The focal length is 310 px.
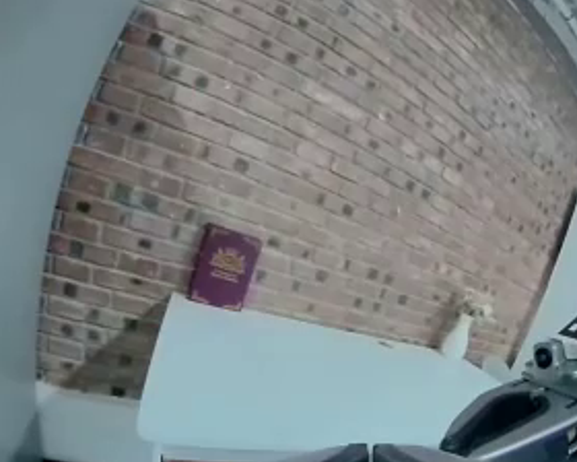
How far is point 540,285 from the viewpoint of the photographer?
138.7cm

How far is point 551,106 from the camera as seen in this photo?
1236 mm

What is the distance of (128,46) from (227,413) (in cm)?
89.3

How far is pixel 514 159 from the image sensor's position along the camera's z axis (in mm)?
1193

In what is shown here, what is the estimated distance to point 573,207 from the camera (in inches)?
54.86

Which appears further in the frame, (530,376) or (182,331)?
(182,331)

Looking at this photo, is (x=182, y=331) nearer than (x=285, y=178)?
Yes

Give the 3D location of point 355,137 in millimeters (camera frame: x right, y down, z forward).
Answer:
(203, -303, 984)

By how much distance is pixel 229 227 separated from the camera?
0.914 metres

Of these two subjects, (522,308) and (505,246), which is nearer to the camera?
(505,246)

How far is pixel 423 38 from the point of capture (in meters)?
1.000

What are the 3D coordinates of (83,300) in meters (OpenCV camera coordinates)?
(-0.573, 0.166, 0.817)

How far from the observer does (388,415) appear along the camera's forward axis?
541 mm

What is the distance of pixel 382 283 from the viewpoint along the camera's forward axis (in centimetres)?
108.0

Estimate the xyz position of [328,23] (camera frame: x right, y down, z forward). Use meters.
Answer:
(0.096, -0.642, 0.912)

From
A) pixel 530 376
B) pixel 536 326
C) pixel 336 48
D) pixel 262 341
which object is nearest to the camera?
pixel 530 376

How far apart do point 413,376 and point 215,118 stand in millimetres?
923

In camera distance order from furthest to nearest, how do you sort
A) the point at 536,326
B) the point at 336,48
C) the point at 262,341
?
the point at 536,326 → the point at 336,48 → the point at 262,341

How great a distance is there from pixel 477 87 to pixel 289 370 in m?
1.246

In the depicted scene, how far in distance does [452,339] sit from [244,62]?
1.230 metres

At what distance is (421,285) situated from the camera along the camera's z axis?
3.719ft

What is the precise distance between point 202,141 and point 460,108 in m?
0.927

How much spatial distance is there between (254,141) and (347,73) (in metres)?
0.362
